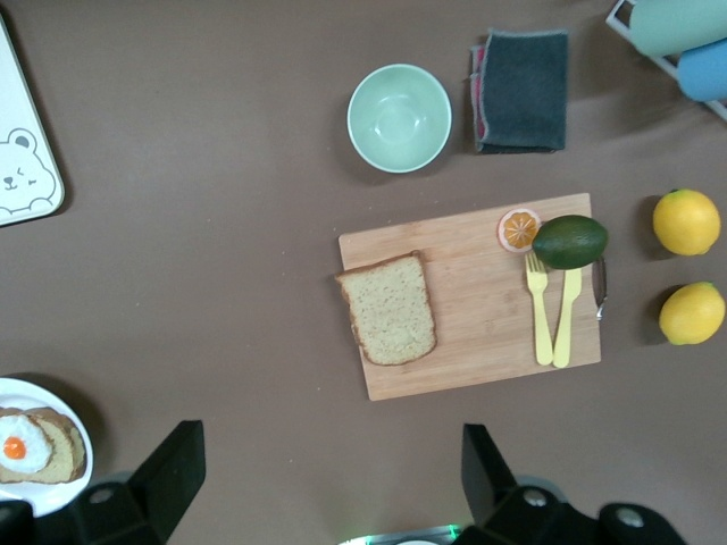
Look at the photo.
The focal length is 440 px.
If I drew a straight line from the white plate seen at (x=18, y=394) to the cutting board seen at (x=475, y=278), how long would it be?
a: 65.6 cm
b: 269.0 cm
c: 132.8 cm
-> a
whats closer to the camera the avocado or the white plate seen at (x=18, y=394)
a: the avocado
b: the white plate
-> a
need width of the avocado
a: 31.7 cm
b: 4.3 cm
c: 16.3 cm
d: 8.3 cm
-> d
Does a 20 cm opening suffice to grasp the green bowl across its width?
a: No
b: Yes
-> b
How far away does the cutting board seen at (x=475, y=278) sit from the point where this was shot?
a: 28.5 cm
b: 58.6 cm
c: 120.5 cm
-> b
